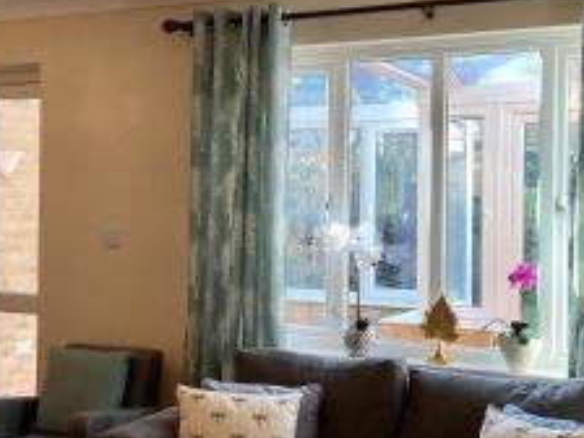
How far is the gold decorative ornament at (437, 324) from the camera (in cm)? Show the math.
Endpoints: (441, 293), (441, 364)
Real size: about 29.0 cm
Apparent size = 364 - 293 = 71 px
Focal length: about 970 px
Distance = focal length * real size / apparent size = 970 * 29.0 / 71 = 396.2 cm
